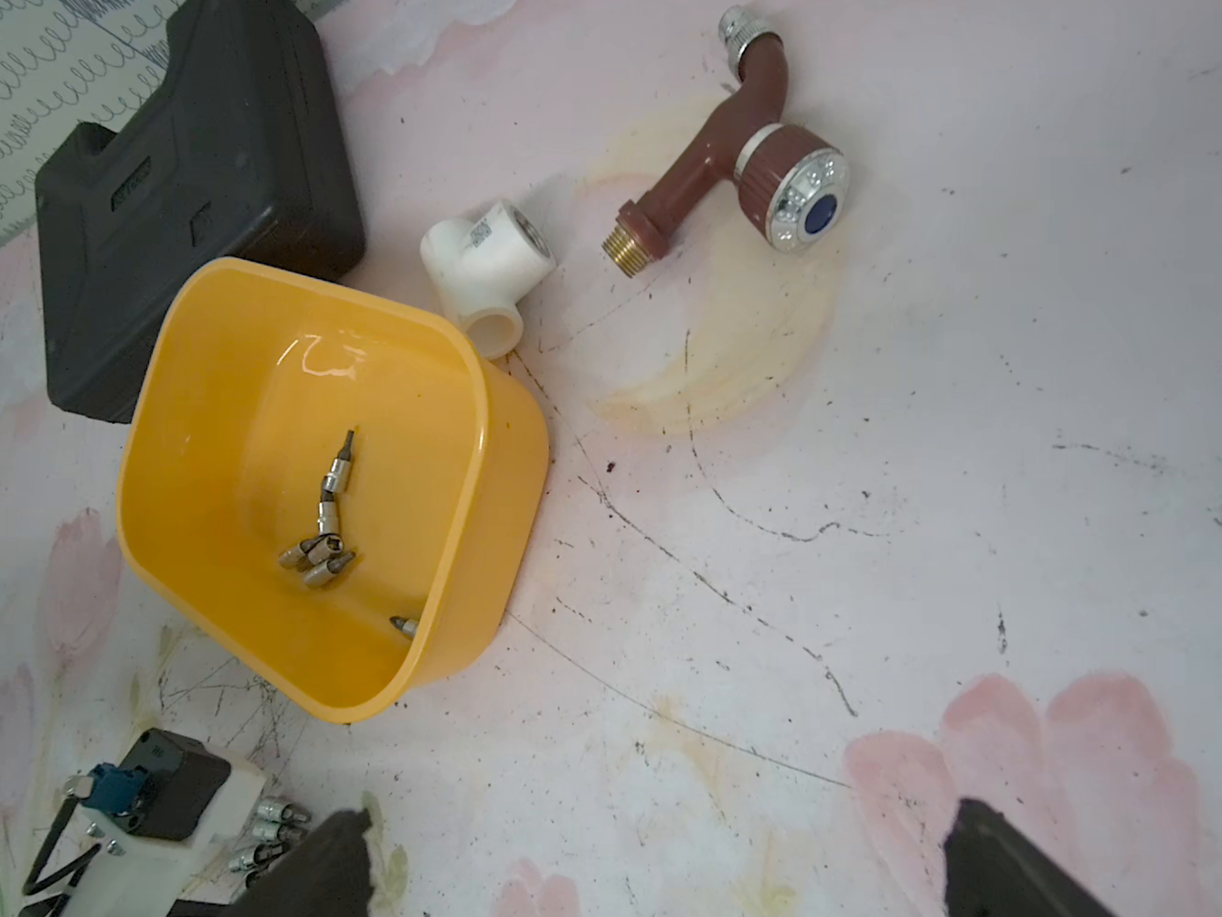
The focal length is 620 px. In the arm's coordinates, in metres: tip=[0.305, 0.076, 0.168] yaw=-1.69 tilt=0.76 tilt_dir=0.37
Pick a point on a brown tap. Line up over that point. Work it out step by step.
Brown tap: at (729, 170)
Where the gripper would land: (821, 707)
Error right in the image ≈ -0.024 m
Error up in the image ≈ 0.201 m
Image right, in the arm's axes = (cos(yaw), sin(yaw)) = (cos(-1.69), sin(-1.69)) = (-0.119, -0.993)
Image up, in the arm's axes = (-sin(yaw), cos(yaw)) = (0.993, -0.119)
Move = error right × image right + error up × image up = -0.024 × (-0.119, -0.993) + 0.201 × (0.993, -0.119) = (0.202, 0.000) m
Goal = tip + move = (0.305, 0.076) + (0.202, 0.000) = (0.507, 0.076) m
Distance to move = √(0.202² + 0.000²) = 0.202 m
Already lined up (within 0.02 m)? 0.202 ≥ 0.02, so no
